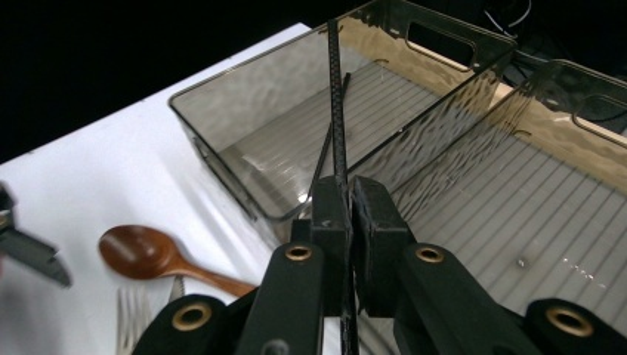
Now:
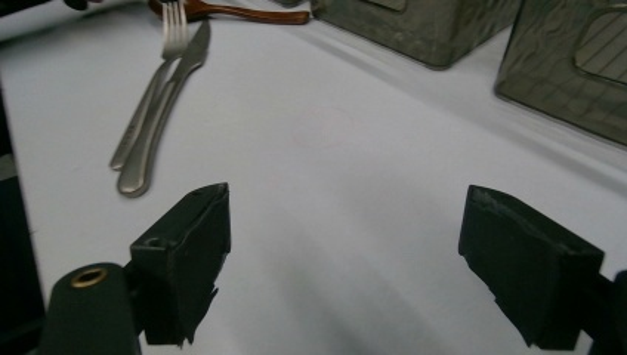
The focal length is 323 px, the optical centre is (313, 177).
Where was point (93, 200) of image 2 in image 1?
out of view
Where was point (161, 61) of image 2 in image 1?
out of view
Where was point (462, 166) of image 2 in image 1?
out of view
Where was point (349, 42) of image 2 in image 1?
out of view
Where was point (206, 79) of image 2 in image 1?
out of view
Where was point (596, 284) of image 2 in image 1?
on the gripper
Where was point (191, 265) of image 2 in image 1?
on the gripper
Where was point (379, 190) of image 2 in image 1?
out of view
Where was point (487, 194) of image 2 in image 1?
on the gripper
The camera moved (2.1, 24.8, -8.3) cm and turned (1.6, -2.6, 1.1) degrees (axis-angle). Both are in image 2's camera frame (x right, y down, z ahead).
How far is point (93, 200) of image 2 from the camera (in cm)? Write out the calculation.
In image 1: out of view, so can't triangulate
Estimated depth: about 18.9 cm
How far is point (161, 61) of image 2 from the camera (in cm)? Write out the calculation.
In image 1: out of view, so can't triangulate
Estimated depth: about 28.9 cm
